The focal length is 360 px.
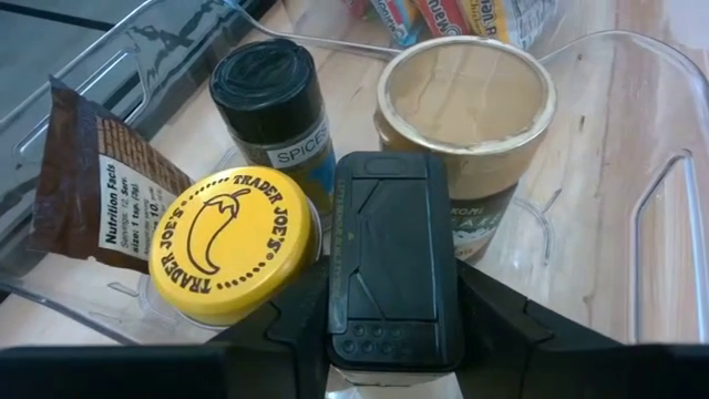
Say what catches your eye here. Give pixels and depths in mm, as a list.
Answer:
- black-lidded container (396, 261): 85 mm
- yellow-lidded jar (236, 241): 99 mm

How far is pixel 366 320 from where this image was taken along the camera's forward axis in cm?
7.9

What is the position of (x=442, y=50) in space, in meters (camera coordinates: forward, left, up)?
(0.130, -0.031, 0.055)

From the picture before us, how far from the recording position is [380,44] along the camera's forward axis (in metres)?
0.322

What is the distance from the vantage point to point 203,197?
10.9 centimetres

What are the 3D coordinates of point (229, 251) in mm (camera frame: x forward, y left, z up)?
(98, 35, -13)

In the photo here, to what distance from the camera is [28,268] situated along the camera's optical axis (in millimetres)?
231

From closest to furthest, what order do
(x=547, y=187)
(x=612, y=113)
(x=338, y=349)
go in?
(x=338, y=349) → (x=547, y=187) → (x=612, y=113)

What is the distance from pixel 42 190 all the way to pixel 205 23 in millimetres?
277

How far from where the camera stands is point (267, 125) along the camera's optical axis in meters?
0.147

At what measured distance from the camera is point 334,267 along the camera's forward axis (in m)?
0.086

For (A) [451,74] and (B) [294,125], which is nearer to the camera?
(A) [451,74]

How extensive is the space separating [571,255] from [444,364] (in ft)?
0.542

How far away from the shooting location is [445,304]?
0.080 m

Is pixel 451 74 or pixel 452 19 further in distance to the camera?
pixel 452 19

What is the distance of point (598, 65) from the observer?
28.1 cm

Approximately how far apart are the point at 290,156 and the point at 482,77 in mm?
87

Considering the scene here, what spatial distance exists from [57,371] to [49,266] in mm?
264
